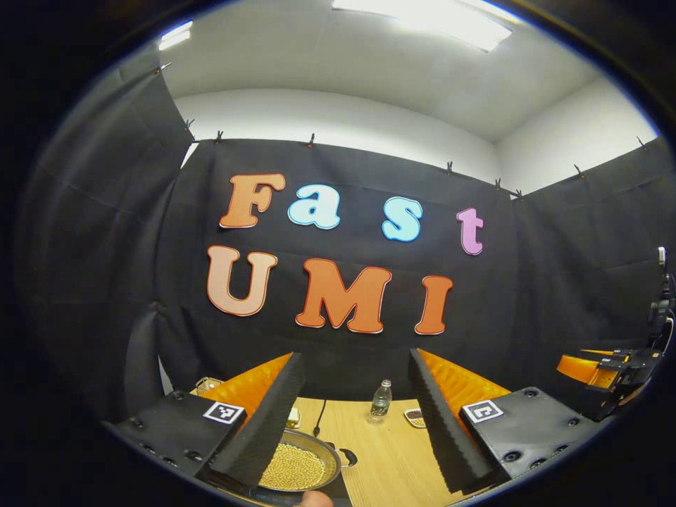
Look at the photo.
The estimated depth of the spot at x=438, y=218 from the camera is 1.01m.
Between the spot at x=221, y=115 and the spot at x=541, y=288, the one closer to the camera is the spot at x=541, y=288.
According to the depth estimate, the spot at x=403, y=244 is 0.97m from the camera.
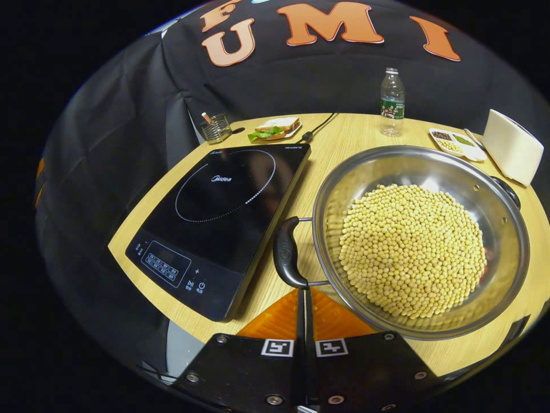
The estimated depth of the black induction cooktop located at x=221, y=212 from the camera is 0.26m.
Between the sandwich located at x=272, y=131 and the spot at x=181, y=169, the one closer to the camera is the sandwich located at x=272, y=131.
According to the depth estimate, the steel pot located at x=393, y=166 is 0.24m from the camera.
